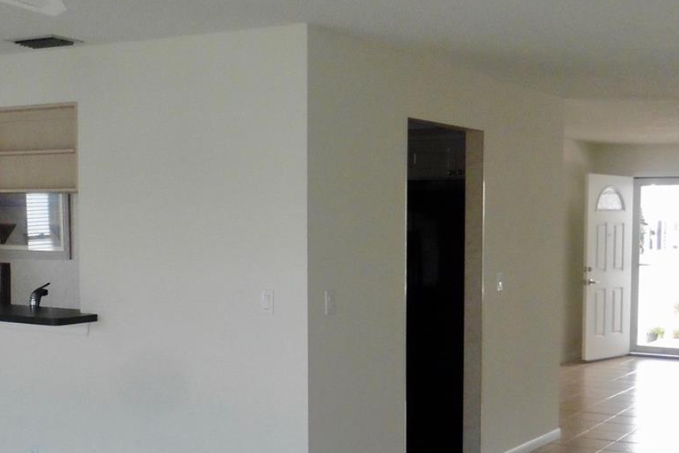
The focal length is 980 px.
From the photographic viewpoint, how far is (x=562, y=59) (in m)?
4.83

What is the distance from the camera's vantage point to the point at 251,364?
14.5ft

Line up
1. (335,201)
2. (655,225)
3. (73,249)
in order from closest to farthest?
(335,201) → (73,249) → (655,225)

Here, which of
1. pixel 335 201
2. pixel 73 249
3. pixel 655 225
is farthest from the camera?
pixel 655 225

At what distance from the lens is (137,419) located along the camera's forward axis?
481 cm

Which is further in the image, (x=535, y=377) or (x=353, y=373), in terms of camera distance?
(x=535, y=377)

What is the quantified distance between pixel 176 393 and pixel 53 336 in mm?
870

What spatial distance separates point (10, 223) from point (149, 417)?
5.61 ft

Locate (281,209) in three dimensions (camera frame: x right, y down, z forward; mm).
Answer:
(-246, -70, 4324)

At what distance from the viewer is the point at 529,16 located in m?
3.88

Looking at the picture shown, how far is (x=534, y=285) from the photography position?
6.14 metres

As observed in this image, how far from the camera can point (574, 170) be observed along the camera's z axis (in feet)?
34.0

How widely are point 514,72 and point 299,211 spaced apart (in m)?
1.70

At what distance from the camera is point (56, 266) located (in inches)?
222

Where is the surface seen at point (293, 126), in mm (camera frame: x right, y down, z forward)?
(-192, -424, 4280)

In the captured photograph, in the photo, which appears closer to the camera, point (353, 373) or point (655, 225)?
point (353, 373)

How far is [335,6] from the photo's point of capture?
3.85 meters

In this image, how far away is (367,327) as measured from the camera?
4621 mm

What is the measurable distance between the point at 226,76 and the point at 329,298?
1.09 m

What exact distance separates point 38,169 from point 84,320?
945 mm

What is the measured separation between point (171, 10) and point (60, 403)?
7.24ft

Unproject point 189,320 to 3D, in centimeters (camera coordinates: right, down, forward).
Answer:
(-69, 44, 462)
